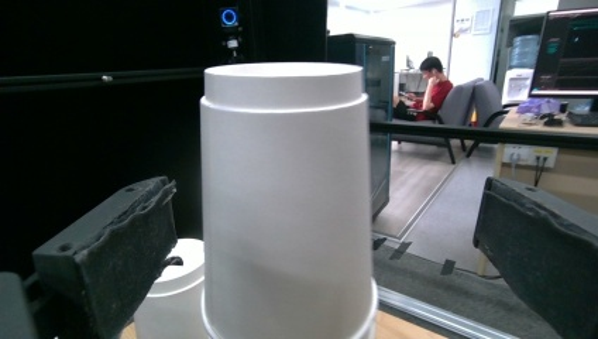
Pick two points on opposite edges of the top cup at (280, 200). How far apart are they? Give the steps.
True span ~ 6.6 cm
Endpoints: (203, 200), (370, 200)
Span in the image = 370 - 203 = 167 px
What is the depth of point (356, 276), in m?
0.125
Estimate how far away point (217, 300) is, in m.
0.124
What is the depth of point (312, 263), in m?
0.112
